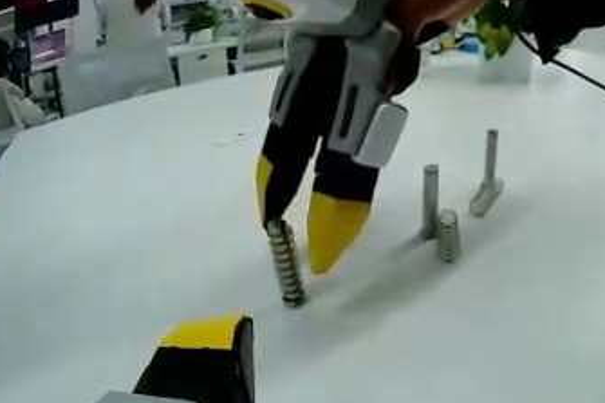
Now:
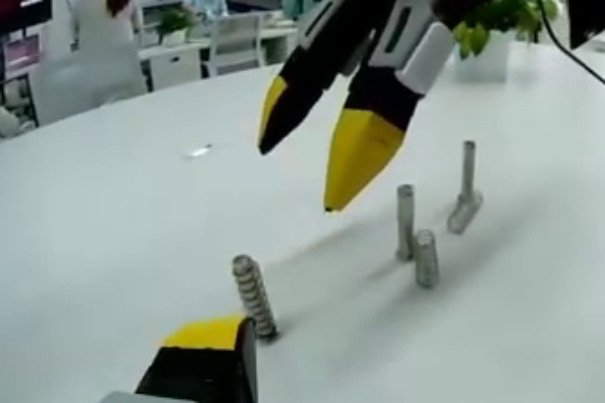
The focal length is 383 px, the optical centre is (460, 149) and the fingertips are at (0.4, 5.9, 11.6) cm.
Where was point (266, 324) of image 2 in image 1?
[295, 288]
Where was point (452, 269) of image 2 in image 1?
[474, 248]
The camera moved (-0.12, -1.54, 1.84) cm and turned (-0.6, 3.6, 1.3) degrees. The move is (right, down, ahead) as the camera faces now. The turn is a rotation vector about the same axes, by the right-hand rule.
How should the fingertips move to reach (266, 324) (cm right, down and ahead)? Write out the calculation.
In image 1: (295, 288)
Lens distortion: too large to triangulate
Depth by eye ≈ 18.2 cm
Right of the camera ≈ -11.1 cm
Down from the camera ≈ 10.0 cm
From the fingertips = (right, down, depth) - fingertips = (-11.1, 10.0, 18.2) - (0.4, 5.9, 11.6) = (-11.5, 4.1, 6.6) cm
Between the fingers? no
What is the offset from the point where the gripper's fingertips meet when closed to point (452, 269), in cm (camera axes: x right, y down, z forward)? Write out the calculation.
In image 1: (474, 248)
Lens distortion: too large to triangulate
Depth by eye ≈ 26.5 cm
Right of the camera ≈ -0.6 cm
Down from the camera ≈ 8.6 cm
From the fingertips = (right, down, depth) - fingertips = (-0.6, 8.6, 26.5) - (0.4, 5.9, 11.6) = (-1.0, 2.7, 14.9) cm
Between the fingers? no
